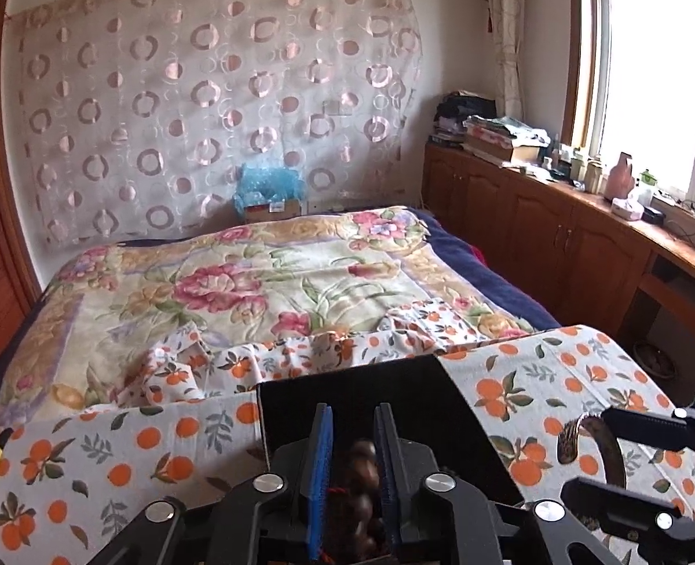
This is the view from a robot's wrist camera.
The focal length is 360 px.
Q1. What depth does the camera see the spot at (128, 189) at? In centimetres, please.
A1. About 162.0 cm from the camera.

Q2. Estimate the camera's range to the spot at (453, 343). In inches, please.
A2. The camera is 29.6 in from the spot at (453, 343).

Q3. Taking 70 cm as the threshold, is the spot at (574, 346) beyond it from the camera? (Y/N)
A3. N.

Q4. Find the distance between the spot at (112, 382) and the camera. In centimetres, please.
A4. Estimated at 61.8 cm.

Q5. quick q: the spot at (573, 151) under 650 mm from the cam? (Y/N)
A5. N.

